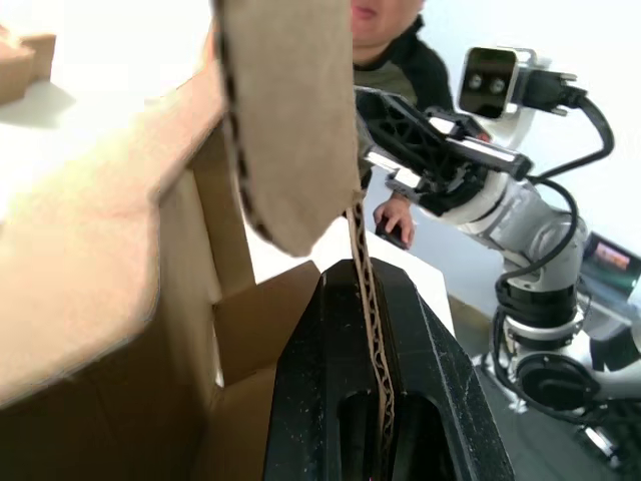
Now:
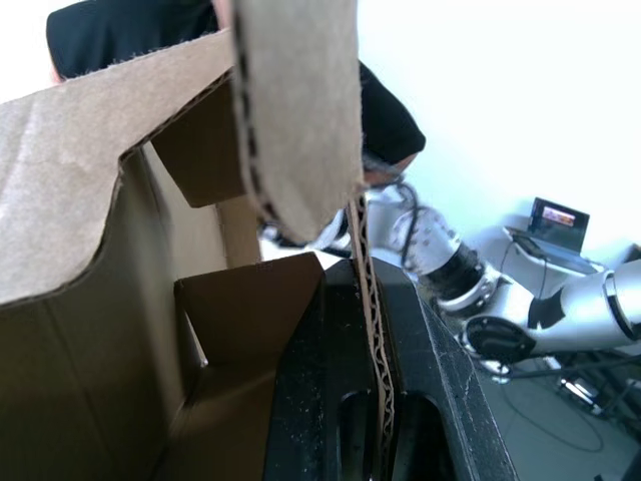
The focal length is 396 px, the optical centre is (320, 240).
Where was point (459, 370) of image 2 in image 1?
on the gripper
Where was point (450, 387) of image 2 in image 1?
on the gripper
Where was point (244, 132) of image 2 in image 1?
on the gripper
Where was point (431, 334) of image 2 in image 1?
on the gripper
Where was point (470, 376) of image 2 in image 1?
on the gripper
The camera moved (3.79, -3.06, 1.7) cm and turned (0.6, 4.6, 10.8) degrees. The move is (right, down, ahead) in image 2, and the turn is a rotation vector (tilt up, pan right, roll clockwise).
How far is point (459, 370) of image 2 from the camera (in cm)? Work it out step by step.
In image 1: it moves with the camera, so can't triangulate
Depth by eye ≈ 6.4 cm
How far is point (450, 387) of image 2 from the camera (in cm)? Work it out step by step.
In image 1: it moves with the camera, so can't triangulate
Depth by eye ≈ 6.2 cm
